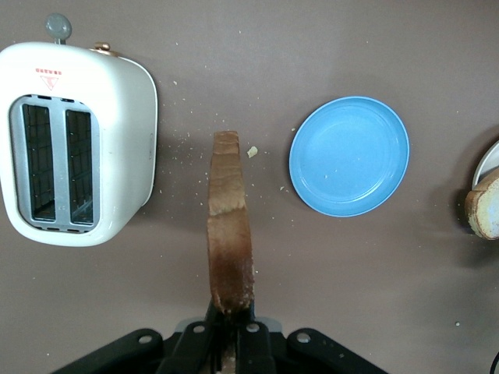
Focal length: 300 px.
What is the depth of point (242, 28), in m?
0.439
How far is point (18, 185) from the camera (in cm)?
32.7
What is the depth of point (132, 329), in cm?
58.5
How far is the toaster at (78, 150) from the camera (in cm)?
32.4
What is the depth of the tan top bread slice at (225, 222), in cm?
13.5
